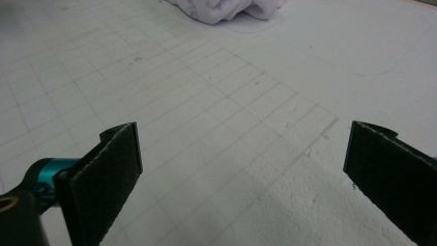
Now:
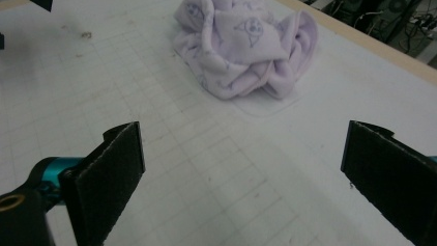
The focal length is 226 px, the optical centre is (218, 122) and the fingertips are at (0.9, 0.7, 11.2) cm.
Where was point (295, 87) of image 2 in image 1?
[278, 11]
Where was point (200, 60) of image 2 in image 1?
out of view
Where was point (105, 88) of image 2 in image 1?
[96, 28]
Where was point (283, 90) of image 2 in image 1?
[268, 9]
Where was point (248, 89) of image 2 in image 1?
[235, 10]
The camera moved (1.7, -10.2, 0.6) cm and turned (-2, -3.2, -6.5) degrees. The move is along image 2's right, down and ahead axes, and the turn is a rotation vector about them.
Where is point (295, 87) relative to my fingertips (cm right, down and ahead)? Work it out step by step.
In image 1: (278, 11)
Lens distortion: small
Without the rotation = (278, 11) rotated by (2, 3.2, 6.5) degrees = (306, 7)
Parallax in y = 7 - 87 = -80 px
Pixels from centre = 7 - 122 = -115 px
Depth = (focal length · move down - pixels from centre · move ahead) / parallax = (226 · (-10.2) - (-115) · 0.6) / (-80) = (-2305.2 - (-69)) / (-80) = -2236.2 / (-80) = 28.0 cm
Right of the camera = (x - centre x) · depth / focal length = (295 - 218) · 28.0 / 226 = 9.5 cm
Down from the camera = (y - centre y) · depth / focal length = (87 - 122) · 28.0 / 226 = -4.3 cm
From the fingertips = (right, down, depth) - fingertips = (9.5, -4.3, 28.0) - (0.9, 0.7, 11.2) = (8.6, -5.0, 16.8) cm
Between the fingers? no
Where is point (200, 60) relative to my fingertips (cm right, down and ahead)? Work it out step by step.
In image 1: out of view, so can't triangulate
Depth ≈ 25.0 cm
Right of the camera = (x - centre x) · depth / focal length = (200 - 218) · 25.0 / 226 = -2.0 cm
Down from the camera = (y - centre y) · depth / focal length = (60 - 122) · 25.0 / 226 = -6.9 cm
From the fingertips = (right, down, depth) - fingertips = (-2.0, -6.9, 25.0) - (0.9, 0.7, 11.2) = (-2.9, -7.6, 13.8) cm
Between the fingers? no
